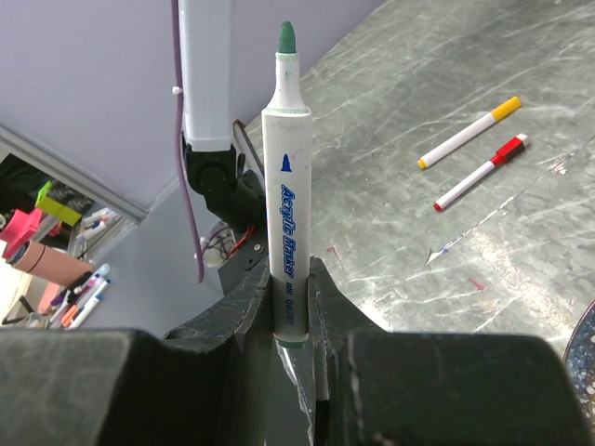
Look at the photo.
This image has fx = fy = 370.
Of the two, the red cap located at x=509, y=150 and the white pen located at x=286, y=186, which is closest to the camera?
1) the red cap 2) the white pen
2
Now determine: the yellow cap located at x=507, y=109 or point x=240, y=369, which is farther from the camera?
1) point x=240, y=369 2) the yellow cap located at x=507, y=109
2
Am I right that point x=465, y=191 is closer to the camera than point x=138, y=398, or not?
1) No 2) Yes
1
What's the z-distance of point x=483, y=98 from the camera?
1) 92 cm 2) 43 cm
2
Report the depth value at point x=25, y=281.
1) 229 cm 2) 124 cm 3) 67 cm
1
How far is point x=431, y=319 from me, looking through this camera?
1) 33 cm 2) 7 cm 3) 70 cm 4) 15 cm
1
